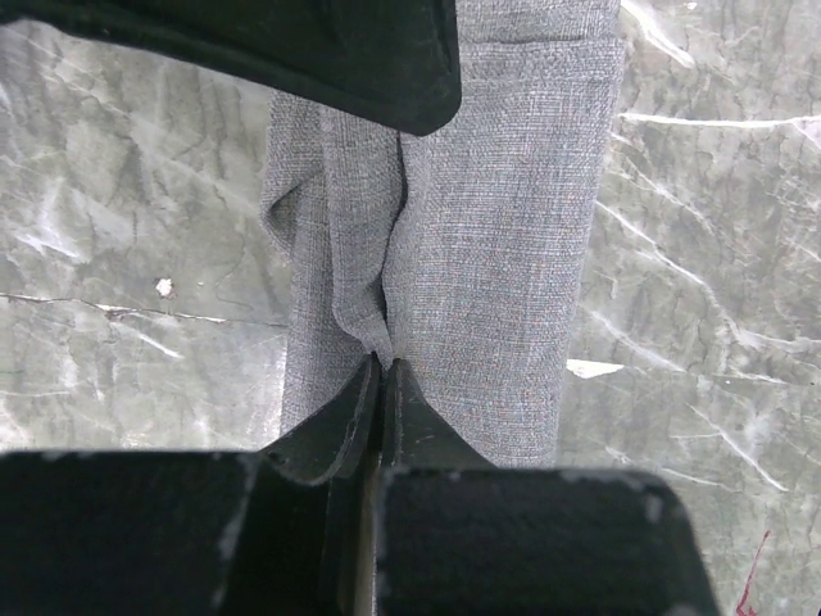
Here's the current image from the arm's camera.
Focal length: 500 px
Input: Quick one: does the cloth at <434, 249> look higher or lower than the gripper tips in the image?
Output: Higher.
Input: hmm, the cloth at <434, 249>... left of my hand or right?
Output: right
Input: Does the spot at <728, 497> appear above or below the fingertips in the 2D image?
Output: Below.
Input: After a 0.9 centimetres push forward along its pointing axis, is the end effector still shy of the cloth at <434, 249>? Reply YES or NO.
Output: YES.
